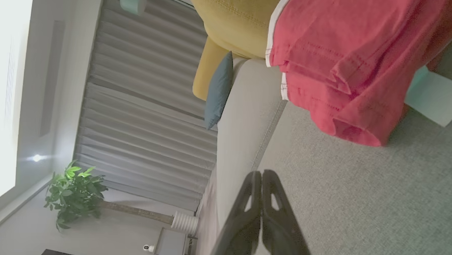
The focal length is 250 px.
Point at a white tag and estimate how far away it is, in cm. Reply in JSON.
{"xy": [437, 97], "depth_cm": 15.2}
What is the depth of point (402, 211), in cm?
15.6
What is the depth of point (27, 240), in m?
2.670
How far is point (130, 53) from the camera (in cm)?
340.0
